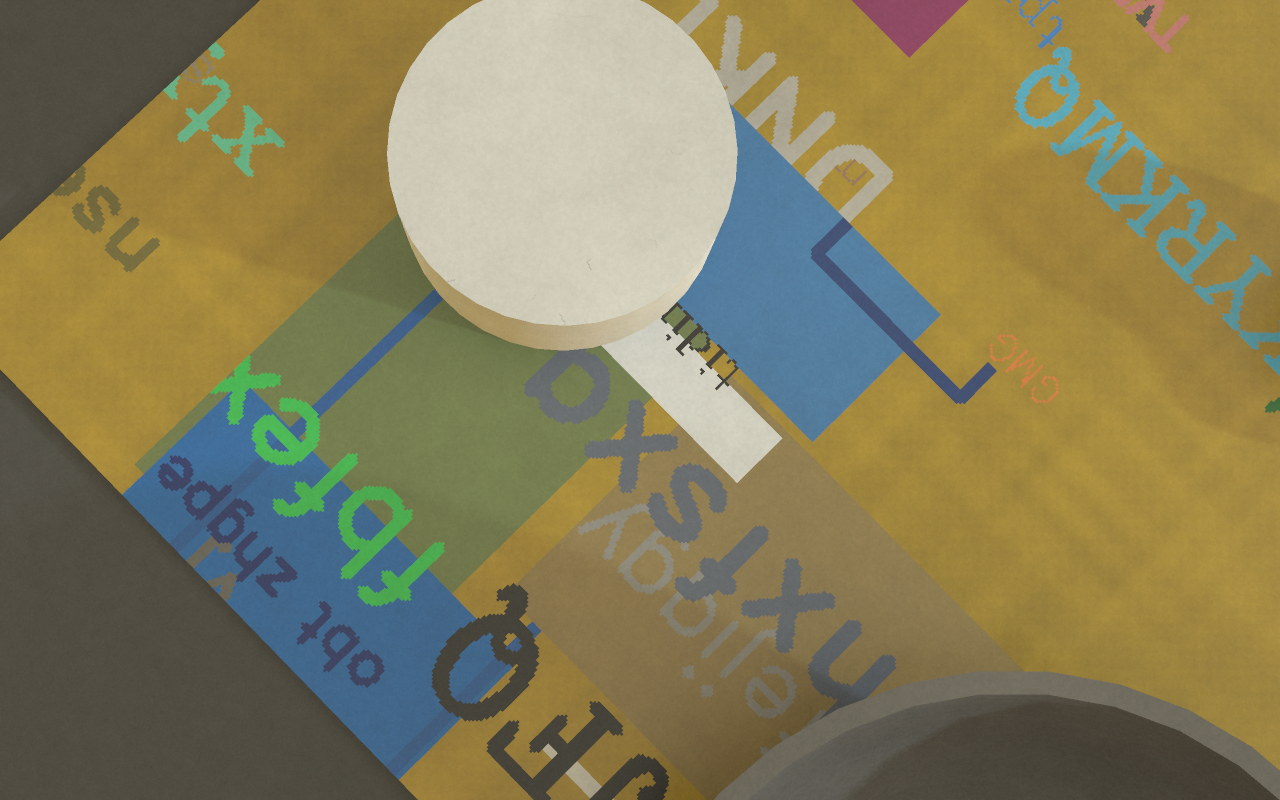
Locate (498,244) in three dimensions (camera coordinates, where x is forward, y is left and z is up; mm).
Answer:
(283, 20, 21)

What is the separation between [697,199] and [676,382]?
3.5 cm

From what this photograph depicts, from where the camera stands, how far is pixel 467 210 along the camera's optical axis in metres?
0.284

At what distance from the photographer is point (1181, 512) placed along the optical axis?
1.021 feet

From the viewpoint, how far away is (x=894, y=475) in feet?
1.017

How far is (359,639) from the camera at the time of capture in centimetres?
30.4

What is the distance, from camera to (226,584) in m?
0.304

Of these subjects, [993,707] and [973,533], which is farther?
[973,533]

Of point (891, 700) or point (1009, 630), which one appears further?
point (1009, 630)

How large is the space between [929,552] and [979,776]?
3.5 centimetres

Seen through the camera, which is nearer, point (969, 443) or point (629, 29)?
point (629, 29)

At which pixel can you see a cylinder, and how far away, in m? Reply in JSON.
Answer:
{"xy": [562, 167], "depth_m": 0.285}

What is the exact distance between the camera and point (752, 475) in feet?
1.014

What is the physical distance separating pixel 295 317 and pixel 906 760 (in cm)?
11.1

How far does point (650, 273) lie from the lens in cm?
28.4

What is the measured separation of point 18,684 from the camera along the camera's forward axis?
0.994ft

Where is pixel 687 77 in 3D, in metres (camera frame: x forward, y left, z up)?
(0.287, -0.007, 0.045)
